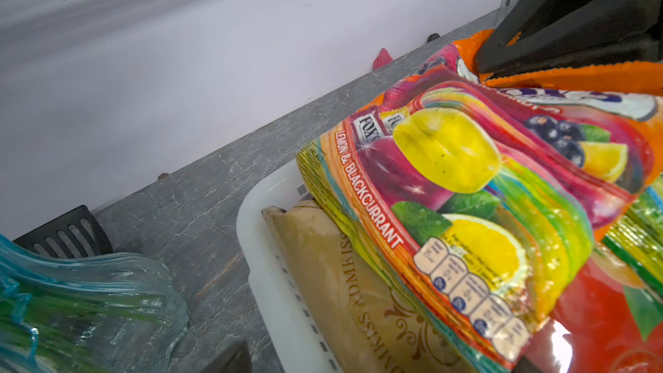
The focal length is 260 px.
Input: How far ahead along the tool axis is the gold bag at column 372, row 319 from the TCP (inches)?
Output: 0.9 inches
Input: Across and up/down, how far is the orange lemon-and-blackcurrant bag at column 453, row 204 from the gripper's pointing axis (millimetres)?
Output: 32 millimetres right, 46 millimetres up
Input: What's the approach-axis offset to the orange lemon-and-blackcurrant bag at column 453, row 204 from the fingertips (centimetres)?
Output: 2.3 centimetres
